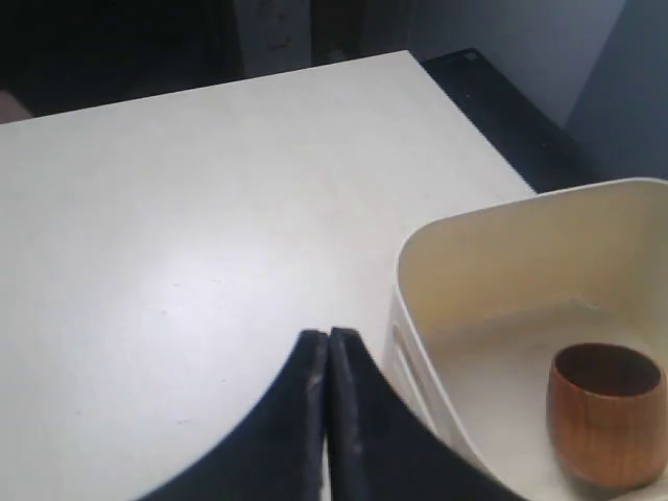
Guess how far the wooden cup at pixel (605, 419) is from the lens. It's 0.308 metres away.
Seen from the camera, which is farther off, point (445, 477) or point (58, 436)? It would be point (58, 436).
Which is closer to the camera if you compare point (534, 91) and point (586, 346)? Point (586, 346), by the look of it.
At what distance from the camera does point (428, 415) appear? Its depth is about 0.284 metres.
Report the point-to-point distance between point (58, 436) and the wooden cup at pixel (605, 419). Around 0.363 metres, point to point.
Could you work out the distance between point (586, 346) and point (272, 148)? Roughly 0.366 metres in a straight line.
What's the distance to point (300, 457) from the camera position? About 0.068 metres from the camera.
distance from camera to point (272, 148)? I'd estimate 0.573 metres.
